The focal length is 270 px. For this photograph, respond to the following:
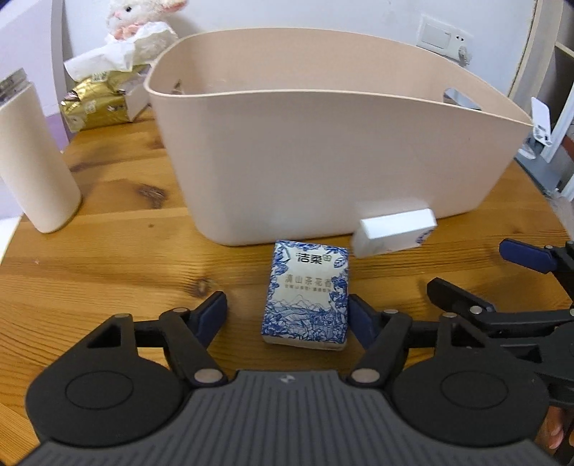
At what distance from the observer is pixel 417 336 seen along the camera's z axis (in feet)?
0.285

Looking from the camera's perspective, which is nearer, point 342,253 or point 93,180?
point 342,253

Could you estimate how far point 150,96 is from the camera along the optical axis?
92 mm

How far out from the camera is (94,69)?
0.254 meters

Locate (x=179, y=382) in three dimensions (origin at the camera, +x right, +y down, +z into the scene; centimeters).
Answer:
(-2.7, 3.7, 5.5)

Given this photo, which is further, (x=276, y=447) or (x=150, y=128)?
(x=150, y=128)

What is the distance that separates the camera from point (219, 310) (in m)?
0.129

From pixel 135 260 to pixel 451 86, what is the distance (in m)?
0.350

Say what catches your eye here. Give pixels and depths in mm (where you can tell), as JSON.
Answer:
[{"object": "beige bin", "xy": [323, 157], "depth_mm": 118}, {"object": "gold tissue box", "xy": [96, 104], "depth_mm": 265}, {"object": "blue-and-white tissue pack", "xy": [308, 293], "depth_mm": 133}, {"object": "cream thermos", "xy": [32, 161]}, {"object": "white box", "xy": [393, 232], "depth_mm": 161}, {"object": "white plush lamb", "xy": [140, 21]}]

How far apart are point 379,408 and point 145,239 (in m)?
0.188

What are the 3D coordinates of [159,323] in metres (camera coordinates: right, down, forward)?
(-0.047, 0.034, 0.087)

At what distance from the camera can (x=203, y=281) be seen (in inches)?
6.48

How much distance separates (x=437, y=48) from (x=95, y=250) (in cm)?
70.8

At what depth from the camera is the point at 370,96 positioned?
0.304 feet

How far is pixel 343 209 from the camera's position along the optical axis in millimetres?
155

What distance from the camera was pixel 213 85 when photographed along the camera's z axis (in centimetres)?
23.6

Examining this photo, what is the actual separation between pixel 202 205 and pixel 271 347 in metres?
0.088

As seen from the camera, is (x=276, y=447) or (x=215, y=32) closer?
(x=276, y=447)
